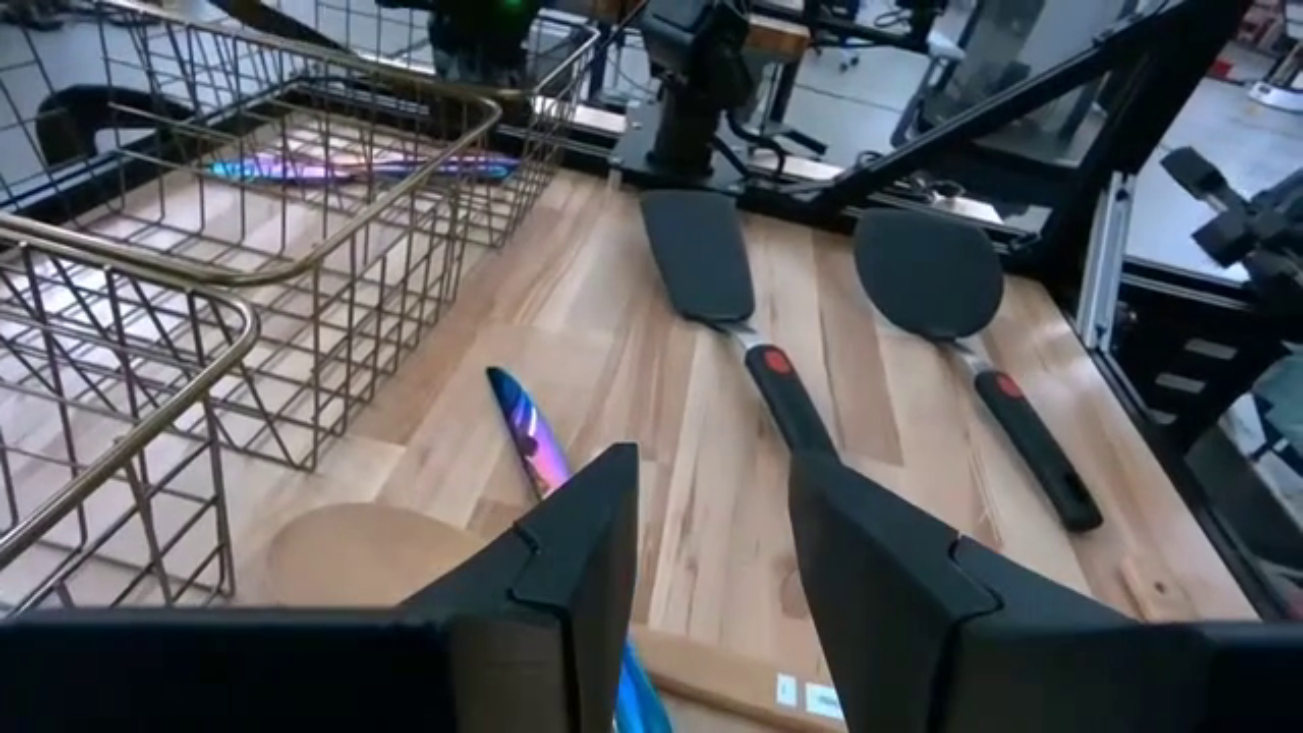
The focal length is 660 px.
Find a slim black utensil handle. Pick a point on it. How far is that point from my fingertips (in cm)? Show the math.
Where the fingertips would meet: at (716, 491), depth: about 11.0 cm
Slim black utensil handle: at (1010, 408), depth: about 43.0 cm
Ahead = object depth - fingertip depth = 43.0 - 11.0 = 32.0 cm
Right of the fingertips: about 22.3 cm
Down from the fingertips: about 0.2 cm
Distance = sqrt(ahead^2 + right^2 + down^2) = sqrt(32.0^2 + 22.3^2 + 0.2^2) = 39.0 cm
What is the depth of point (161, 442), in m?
0.309
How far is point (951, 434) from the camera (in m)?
0.433
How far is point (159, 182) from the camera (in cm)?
47.7
